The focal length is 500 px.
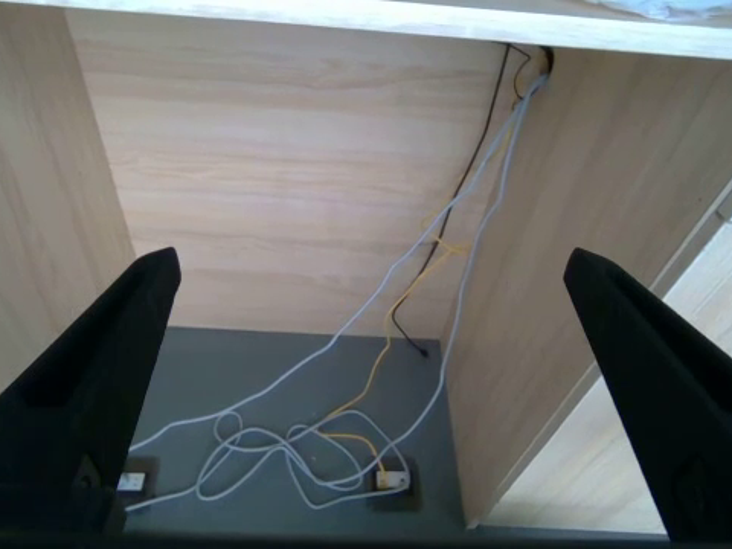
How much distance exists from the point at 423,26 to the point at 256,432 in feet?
3.040

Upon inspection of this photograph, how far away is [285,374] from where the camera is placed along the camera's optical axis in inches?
45.74

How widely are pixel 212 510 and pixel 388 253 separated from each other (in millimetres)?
604

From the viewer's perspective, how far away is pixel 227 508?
977mm

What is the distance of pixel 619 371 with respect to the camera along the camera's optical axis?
0.364 feet

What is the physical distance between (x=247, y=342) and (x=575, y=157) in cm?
81.0

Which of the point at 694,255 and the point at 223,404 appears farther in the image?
the point at 223,404

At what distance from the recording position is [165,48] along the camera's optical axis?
778 millimetres

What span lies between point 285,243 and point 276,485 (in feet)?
1.578

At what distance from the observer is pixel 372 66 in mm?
815

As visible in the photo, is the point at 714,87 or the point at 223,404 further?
the point at 223,404

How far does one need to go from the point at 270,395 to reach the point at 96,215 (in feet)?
1.678

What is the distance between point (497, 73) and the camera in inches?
32.57

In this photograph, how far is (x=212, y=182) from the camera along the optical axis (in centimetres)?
94.4

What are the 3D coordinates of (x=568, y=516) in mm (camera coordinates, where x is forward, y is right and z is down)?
(908, 347, 418)

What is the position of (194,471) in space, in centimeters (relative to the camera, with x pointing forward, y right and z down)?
(100.9, -34.2, 39.5)

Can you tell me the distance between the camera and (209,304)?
1162 millimetres

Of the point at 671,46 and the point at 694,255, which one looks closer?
the point at 671,46

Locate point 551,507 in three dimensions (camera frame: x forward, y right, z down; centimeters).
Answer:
(87.9, 30.8, 39.1)

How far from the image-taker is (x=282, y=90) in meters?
0.833

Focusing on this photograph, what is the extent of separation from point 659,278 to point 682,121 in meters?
0.149

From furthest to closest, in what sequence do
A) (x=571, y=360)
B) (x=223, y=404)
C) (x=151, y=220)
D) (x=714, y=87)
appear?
1. (x=223, y=404)
2. (x=151, y=220)
3. (x=571, y=360)
4. (x=714, y=87)

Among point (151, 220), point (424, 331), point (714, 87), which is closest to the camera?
point (714, 87)
